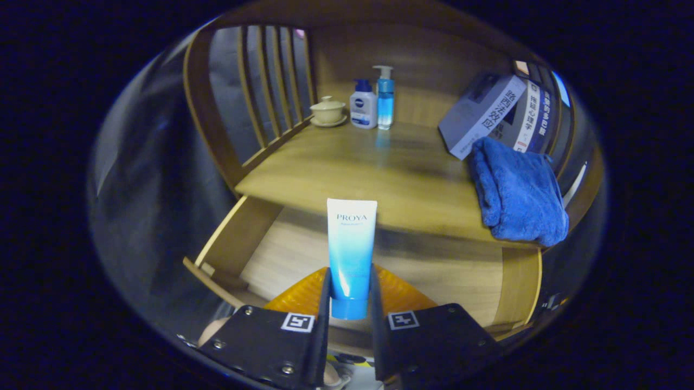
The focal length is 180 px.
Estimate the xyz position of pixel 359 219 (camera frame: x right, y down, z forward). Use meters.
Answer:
(0.006, 0.014, 0.131)

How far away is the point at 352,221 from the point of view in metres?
0.131

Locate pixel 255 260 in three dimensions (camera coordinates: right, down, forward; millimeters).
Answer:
(-178, 125, 278)

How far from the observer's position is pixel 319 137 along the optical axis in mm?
358

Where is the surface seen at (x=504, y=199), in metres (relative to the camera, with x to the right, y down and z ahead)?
(0.175, -0.003, 0.147)

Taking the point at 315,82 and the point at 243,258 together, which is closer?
the point at 243,258

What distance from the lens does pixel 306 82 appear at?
35.1 centimetres

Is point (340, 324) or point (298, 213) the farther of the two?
point (298, 213)

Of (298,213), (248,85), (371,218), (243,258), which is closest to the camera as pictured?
(371,218)

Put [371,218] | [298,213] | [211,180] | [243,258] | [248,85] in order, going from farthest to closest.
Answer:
[211,180] → [298,213] → [243,258] → [248,85] → [371,218]

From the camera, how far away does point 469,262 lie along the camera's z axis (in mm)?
258

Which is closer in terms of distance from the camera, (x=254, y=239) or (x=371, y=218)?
(x=371, y=218)

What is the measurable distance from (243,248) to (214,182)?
477 millimetres

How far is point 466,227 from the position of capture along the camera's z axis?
0.607 feet

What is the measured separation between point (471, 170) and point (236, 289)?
1.453 ft

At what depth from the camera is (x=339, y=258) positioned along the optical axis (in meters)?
0.130

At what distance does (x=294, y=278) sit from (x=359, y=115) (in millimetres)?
396

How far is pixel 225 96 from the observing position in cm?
35.8

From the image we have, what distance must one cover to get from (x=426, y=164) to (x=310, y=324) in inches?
11.60

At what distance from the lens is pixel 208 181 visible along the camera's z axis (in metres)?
0.508

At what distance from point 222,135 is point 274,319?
272 mm

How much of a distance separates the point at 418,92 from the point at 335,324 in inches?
22.56

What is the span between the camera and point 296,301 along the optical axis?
0.275 feet
